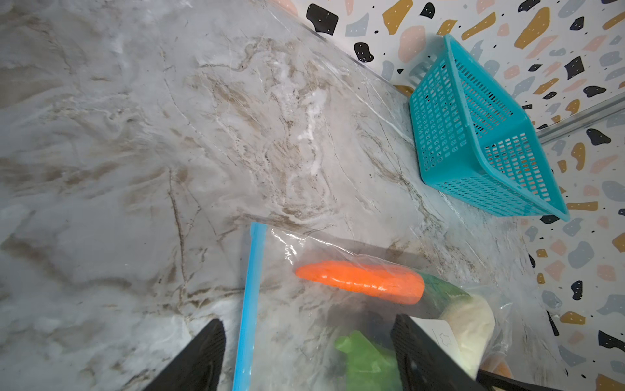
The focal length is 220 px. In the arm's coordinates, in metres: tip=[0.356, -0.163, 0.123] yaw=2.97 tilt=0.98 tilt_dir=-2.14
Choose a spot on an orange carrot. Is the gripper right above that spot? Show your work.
Orange carrot: at (391, 282)
Spot straight below the gripper: (239, 322)
Gap right in the picture ≈ 0.143 m
Gap up in the picture ≈ 0.031 m
Picture right, in the arm's axes = (cos(yaw), sin(yaw)) = (cos(2.97), sin(2.97)) = (-0.985, 0.171)
Picture up, in the arm's axes = (-sin(yaw), cos(yaw)) = (-0.171, -0.985)
Move = gap right × picture right + gap up × picture up = 0.143 × (-0.985, 0.171) + 0.031 × (-0.171, -0.985) = (-0.146, -0.006) m
Target = tip + move = (0.356, -0.163) + (-0.146, -0.006) = (0.210, -0.169) m
Length of the move = √((-0.146)² + (-0.006)²) = 0.146 m
Lined up (within 0.02 m)? 0.146 ≥ 0.02, so no
